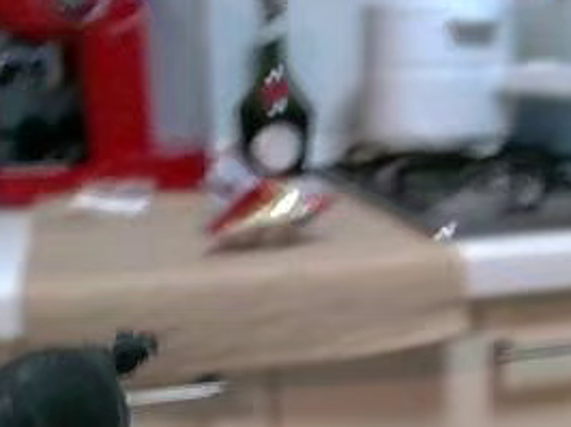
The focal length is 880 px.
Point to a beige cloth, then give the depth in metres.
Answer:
(239, 286), 0.633 metres

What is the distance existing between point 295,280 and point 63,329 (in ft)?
0.553

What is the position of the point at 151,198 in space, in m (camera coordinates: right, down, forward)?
(-0.141, -0.014, 0.931)

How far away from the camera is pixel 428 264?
663 millimetres

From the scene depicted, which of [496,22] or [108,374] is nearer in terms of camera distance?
[108,374]

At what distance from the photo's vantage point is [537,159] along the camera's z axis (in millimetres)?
1008

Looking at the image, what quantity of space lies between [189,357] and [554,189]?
425 mm

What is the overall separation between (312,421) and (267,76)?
523 millimetres

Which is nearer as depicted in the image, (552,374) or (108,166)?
(552,374)

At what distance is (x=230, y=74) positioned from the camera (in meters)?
1.165

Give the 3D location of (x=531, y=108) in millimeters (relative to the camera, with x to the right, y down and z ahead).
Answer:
(311, -131, 1097)

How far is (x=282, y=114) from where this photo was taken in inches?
42.06

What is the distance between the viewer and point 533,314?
70.8 centimetres

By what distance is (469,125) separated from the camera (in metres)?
0.978

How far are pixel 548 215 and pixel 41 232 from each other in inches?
17.85

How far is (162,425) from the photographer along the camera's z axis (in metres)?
0.657

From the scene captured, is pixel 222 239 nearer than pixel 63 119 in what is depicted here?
Yes

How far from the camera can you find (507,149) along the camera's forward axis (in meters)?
1.039
